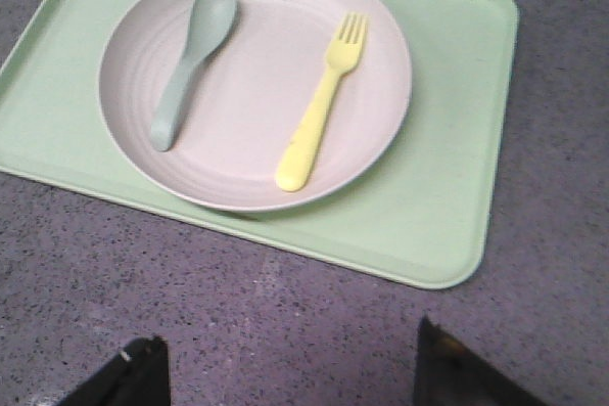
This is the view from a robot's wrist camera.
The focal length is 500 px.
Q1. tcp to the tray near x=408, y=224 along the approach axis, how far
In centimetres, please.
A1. 22.7 centimetres

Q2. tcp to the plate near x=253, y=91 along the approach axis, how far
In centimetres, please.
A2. 30.5 centimetres

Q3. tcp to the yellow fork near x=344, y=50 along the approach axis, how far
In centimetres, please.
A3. 32.6 centimetres

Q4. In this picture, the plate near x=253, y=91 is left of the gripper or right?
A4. left

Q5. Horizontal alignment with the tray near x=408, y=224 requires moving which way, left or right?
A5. right

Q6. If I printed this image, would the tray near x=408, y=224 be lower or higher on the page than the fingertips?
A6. higher

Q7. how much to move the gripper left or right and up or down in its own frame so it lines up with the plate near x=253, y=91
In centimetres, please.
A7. 2.5 centimetres to the left; 3.7 centimetres up

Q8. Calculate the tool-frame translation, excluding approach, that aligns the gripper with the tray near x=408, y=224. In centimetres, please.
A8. 8.4 centimetres to the right; 4.4 centimetres down

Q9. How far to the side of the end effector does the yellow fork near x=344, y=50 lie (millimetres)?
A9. 47 millimetres to the right

